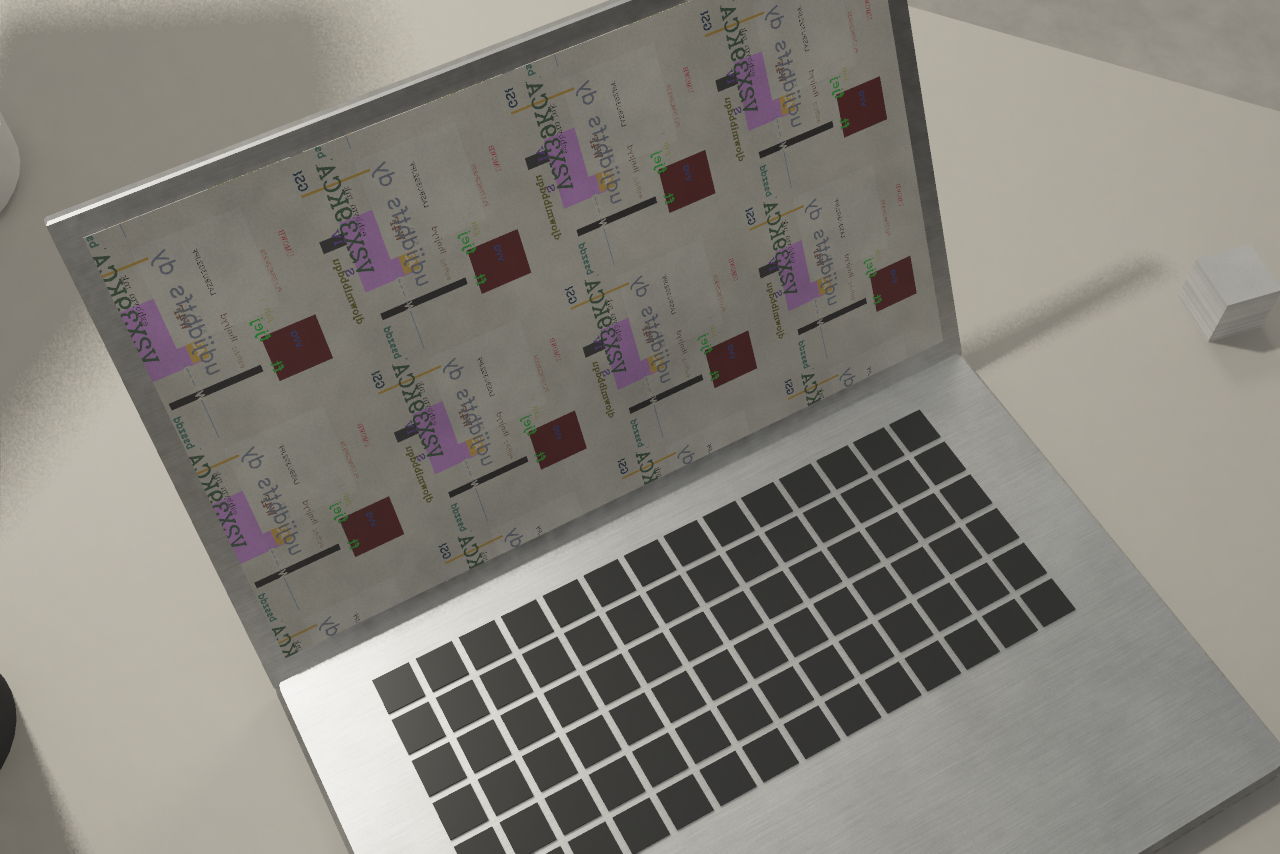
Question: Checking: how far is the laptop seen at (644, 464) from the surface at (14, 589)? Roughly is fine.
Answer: 11 inches

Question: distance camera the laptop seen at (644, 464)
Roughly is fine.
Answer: 25 inches

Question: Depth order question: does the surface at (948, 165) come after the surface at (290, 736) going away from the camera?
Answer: yes

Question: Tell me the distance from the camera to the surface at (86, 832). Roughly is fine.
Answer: 23 inches

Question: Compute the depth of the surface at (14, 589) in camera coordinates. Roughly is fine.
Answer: 25 inches

